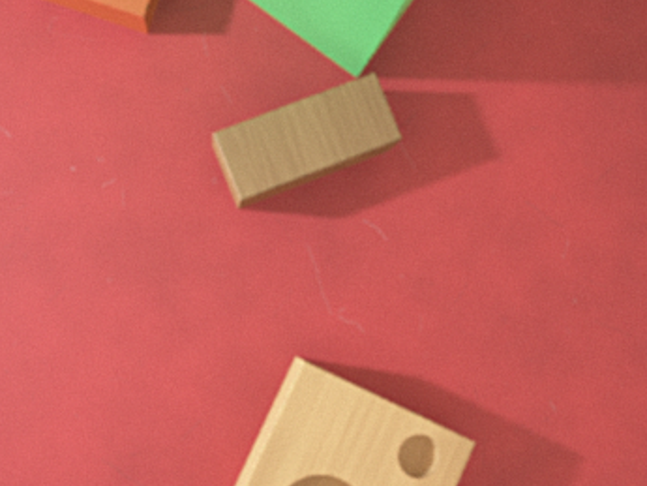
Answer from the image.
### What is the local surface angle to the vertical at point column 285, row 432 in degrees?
89 degrees

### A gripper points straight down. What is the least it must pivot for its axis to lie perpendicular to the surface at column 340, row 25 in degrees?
90 degrees

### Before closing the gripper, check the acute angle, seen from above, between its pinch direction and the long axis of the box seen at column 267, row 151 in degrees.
23 degrees

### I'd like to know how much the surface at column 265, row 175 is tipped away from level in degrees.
0 degrees

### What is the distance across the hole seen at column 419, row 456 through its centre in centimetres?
2.1 cm

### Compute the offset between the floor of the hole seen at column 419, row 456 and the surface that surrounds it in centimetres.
0.9 cm

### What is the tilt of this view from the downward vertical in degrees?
11 degrees

